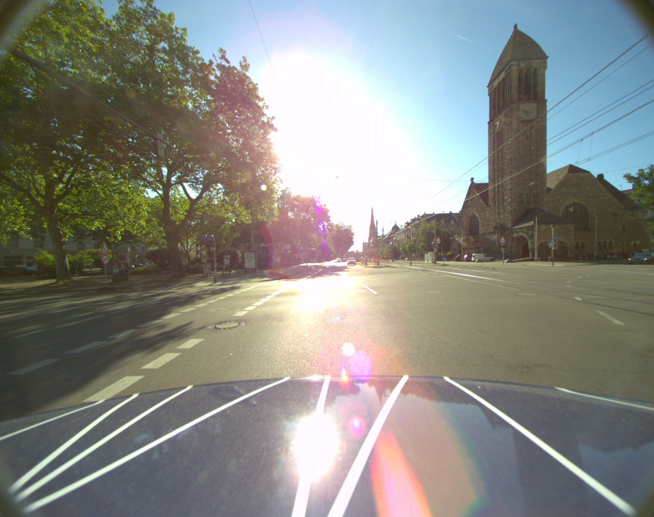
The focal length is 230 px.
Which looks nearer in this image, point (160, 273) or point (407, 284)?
point (407, 284)

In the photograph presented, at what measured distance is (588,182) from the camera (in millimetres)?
48152

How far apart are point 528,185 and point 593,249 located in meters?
16.3

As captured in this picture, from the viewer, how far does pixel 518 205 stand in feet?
156

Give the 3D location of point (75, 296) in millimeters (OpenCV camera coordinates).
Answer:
(-14223, 1982, 12929)

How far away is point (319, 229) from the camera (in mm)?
63675

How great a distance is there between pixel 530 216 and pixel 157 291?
196ft

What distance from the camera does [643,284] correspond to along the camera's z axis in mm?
11812

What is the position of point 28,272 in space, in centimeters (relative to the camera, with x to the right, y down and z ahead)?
(-4537, 174, 3476)

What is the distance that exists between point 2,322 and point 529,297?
17328 millimetres

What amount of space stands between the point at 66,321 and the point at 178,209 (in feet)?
68.8

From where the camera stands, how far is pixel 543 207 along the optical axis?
4717cm

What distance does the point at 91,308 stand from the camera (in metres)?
8.46

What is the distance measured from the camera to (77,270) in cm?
2267

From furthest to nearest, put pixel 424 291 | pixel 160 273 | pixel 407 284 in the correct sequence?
pixel 160 273 > pixel 407 284 > pixel 424 291

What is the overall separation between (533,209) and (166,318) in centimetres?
6131

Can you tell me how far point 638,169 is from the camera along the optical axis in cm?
5980

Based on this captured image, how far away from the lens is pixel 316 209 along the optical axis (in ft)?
182

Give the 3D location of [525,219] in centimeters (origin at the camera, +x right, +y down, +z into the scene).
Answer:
(3917, -822, 4555)

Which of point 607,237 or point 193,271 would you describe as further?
point 607,237

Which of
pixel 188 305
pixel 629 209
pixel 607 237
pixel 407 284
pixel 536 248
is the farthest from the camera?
pixel 629 209

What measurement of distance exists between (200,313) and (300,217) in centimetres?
5473
